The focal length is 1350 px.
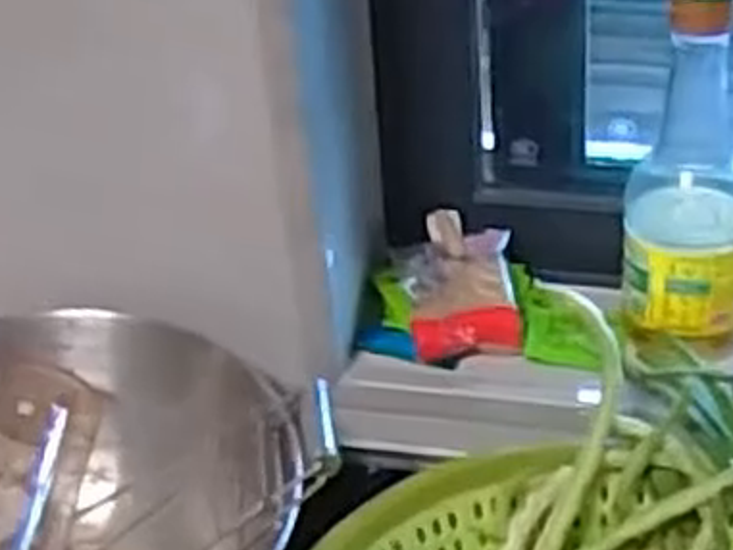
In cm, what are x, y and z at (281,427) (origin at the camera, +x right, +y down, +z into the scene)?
(-4.0, 7.2, 63.9)

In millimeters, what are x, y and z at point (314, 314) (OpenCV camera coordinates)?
(-27, 21, 704)

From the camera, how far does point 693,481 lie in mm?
638

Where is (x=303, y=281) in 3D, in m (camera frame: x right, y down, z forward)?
(-0.032, 0.003, 0.694)

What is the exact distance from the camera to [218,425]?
2.107 ft

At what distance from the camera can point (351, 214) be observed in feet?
2.398

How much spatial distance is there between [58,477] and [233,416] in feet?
0.359

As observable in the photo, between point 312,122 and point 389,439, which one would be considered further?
point 389,439

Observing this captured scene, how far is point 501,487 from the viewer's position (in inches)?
26.10

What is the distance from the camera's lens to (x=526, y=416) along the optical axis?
29.01 inches

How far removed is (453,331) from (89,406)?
7.67 inches

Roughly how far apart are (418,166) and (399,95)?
0.047 metres

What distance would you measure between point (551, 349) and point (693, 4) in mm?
204

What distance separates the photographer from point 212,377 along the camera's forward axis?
2.142ft

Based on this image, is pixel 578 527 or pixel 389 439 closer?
pixel 578 527

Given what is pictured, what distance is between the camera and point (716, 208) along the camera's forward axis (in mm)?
672

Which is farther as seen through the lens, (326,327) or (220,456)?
(326,327)

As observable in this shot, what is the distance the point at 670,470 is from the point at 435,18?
0.268 metres

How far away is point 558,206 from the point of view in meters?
0.795

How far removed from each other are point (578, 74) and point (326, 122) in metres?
0.164

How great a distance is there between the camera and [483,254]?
29.88 inches
